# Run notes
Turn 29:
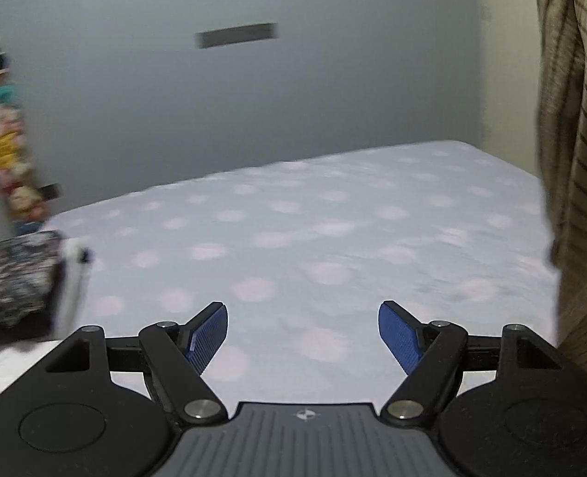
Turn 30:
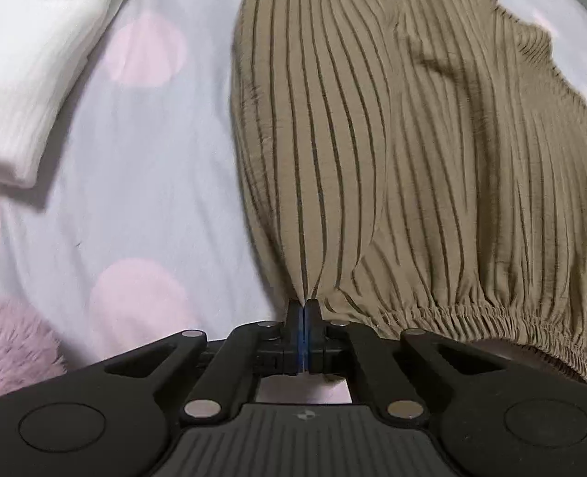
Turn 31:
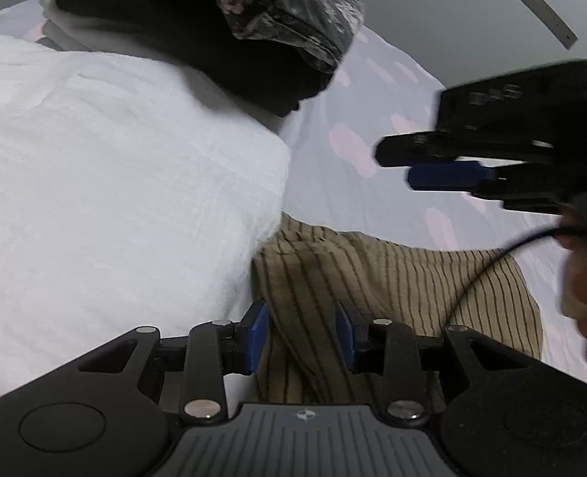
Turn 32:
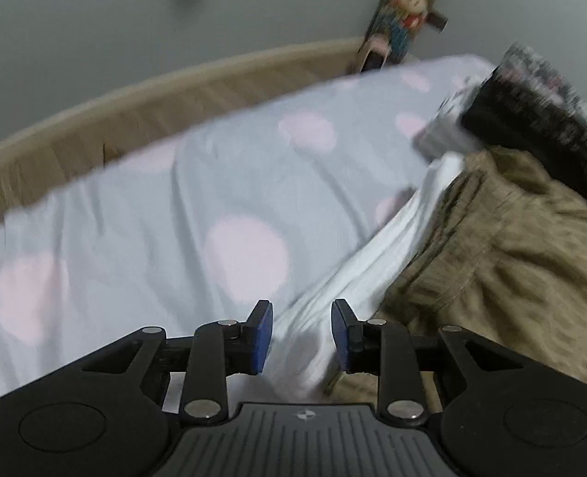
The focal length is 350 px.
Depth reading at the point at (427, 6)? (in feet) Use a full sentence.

From where the picture was taken, the point at (427, 6) is about 5.1 feet away.

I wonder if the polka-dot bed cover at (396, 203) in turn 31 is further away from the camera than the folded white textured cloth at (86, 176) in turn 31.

yes

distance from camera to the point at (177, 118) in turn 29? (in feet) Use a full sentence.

The point at (177, 118) in turn 29 lies at roughly 5.1 feet from the camera.

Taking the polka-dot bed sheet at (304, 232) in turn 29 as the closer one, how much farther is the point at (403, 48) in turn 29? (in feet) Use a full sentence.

Taking the polka-dot bed sheet at (304, 232) in turn 29 as the reference, the point at (403, 48) in turn 29 is farther away by 2.8 feet.

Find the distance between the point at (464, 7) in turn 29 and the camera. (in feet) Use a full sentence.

The depth of the point at (464, 7) in turn 29 is 4.7 feet.

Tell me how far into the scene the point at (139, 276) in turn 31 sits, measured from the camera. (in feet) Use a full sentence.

From the lens, the point at (139, 276) in turn 31 is about 0.4 feet away.

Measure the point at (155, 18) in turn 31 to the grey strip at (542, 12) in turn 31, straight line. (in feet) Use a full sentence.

Taking depth into account, the point at (155, 18) in turn 31 and the grey strip at (542, 12) in turn 31 are 5.8 feet apart.

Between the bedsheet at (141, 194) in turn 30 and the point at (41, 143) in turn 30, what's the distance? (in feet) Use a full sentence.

Measured point to point, the bedsheet at (141, 194) in turn 30 and the point at (41, 143) in turn 30 are 0.2 feet apart.

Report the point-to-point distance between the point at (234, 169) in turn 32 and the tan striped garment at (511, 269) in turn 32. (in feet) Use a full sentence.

A string stretched from the point at (234, 169) in turn 32 to the tan striped garment at (511, 269) in turn 32 would measure 0.8 feet.

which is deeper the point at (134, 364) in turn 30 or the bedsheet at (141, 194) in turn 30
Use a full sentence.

Of the two, the point at (134, 364) in turn 30 and the bedsheet at (141, 194) in turn 30, the farther is the bedsheet at (141, 194) in turn 30.

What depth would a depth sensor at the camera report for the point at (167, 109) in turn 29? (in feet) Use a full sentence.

The camera sees the point at (167, 109) in turn 29 at a depth of 5.0 feet.

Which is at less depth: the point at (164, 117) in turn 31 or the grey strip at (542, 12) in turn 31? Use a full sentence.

Of the point at (164, 117) in turn 31 and the grey strip at (542, 12) in turn 31, the shallower in depth is the point at (164, 117) in turn 31.

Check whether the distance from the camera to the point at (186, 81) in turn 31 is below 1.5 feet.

yes

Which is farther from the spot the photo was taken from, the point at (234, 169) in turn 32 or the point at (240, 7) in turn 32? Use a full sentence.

In terms of distance to the camera, between the point at (234, 169) in turn 32 and the point at (240, 7) in turn 32 the larger belongs to the point at (240, 7) in turn 32.

